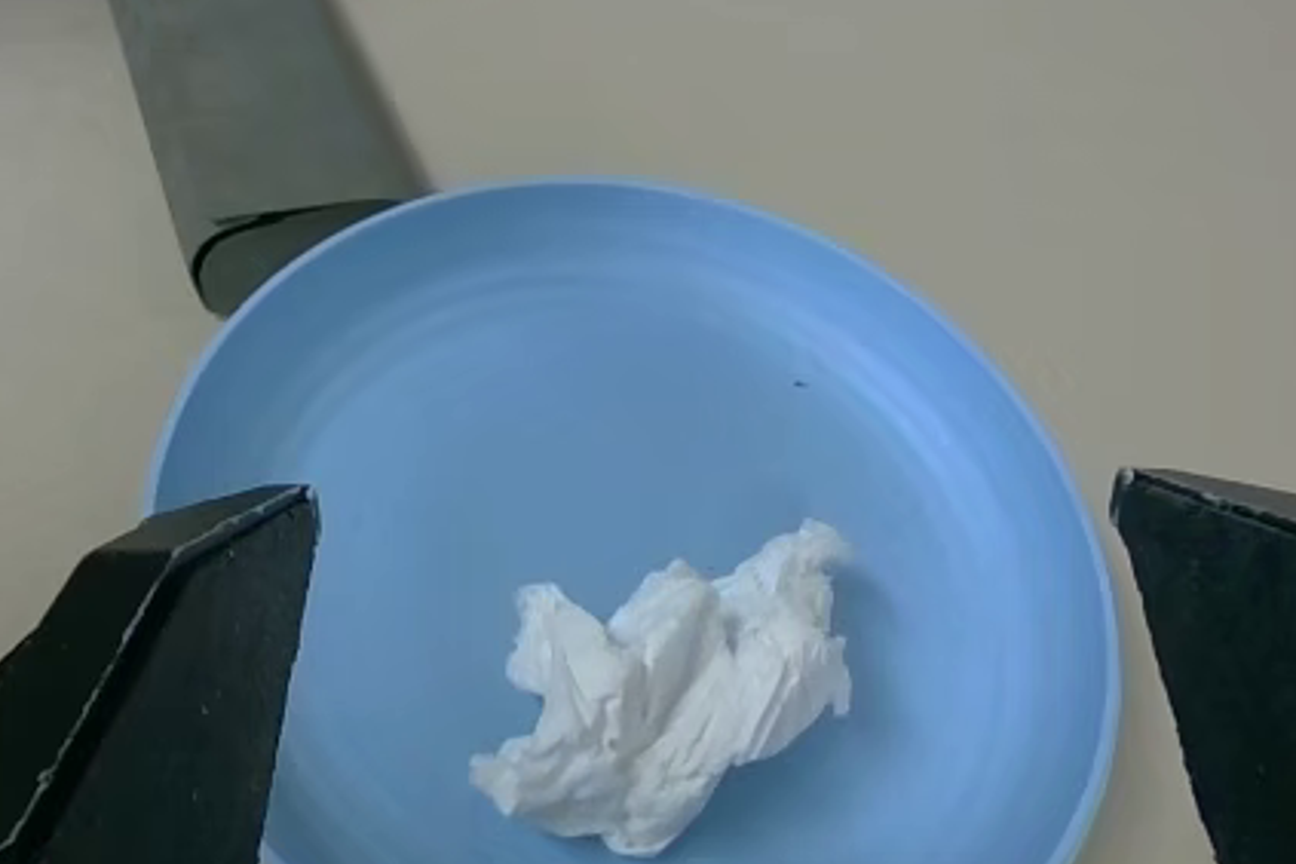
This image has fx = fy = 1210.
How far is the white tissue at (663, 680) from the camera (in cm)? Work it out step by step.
True size ≈ 4.3 cm
Opposite edges: (641, 582), (694, 815)
Size in the image = √((694 - 641)² + (815 - 582)²) = 239 px
Depth = focal length · true size / size in the image = 1210 · 4.3 / 239 = 21.8 cm
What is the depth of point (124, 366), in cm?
28.3
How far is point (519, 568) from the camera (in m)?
0.252
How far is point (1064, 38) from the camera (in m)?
0.421
